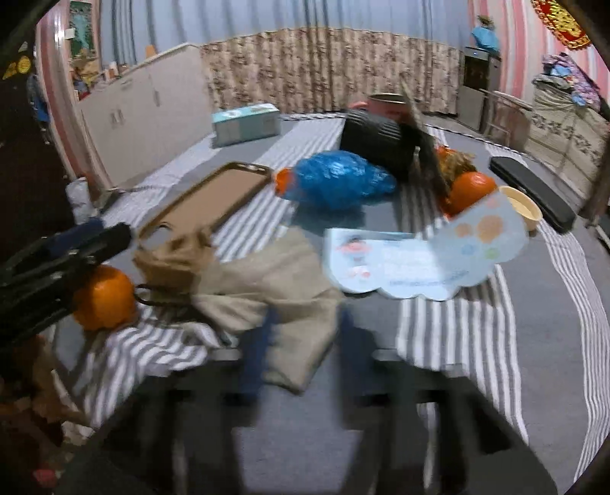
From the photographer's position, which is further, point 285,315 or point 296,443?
point 285,315

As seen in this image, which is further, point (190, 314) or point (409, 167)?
point (409, 167)

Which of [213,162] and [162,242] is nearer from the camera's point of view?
[162,242]

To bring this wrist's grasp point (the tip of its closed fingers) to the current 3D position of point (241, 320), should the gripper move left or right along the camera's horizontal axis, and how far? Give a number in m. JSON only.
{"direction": "left", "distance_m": 0.035}

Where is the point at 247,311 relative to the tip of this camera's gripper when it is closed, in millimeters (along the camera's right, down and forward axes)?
(-32, -4, -9)

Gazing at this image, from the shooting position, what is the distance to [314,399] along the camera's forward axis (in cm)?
9.6

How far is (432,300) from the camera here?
128 millimetres

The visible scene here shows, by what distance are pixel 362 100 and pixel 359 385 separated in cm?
265.0

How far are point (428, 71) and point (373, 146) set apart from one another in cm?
282.3

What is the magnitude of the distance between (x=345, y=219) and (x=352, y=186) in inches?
1.26

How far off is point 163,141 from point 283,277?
5.958 feet

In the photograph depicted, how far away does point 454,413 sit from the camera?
0.146 ft

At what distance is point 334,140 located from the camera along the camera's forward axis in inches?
12.44

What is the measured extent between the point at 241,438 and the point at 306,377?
45 mm

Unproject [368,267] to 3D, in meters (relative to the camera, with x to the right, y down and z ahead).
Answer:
(0.041, 0.011, 0.151)

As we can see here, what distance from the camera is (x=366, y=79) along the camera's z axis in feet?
6.214

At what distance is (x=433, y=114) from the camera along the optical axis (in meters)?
2.205

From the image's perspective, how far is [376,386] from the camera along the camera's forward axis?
63mm

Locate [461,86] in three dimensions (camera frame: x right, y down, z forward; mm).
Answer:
(1838, -1935, 1800)

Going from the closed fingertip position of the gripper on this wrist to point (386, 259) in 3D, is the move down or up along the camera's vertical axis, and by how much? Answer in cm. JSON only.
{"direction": "up", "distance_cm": 3.0}

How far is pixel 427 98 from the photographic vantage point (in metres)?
2.054

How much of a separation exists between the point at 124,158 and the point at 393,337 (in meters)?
2.031

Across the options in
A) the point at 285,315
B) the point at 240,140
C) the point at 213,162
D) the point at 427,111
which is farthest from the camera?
the point at 427,111

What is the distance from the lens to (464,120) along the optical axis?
6.533ft

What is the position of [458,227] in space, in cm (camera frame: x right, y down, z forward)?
(10.9, -1.6, 14.1)

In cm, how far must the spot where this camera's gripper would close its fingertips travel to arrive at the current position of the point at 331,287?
2.1

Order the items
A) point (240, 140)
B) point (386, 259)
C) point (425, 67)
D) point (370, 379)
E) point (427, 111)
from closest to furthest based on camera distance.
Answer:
point (370, 379)
point (386, 259)
point (240, 140)
point (425, 67)
point (427, 111)
